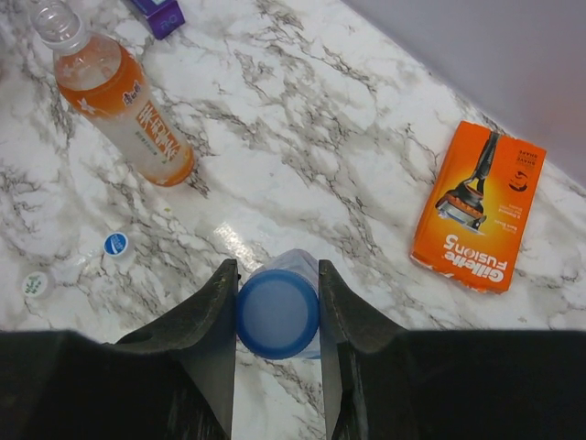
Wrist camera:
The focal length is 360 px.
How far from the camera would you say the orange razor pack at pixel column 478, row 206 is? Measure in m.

0.385

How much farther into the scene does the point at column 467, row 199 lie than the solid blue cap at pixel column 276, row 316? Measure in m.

0.267

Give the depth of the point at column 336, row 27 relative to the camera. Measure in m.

0.502

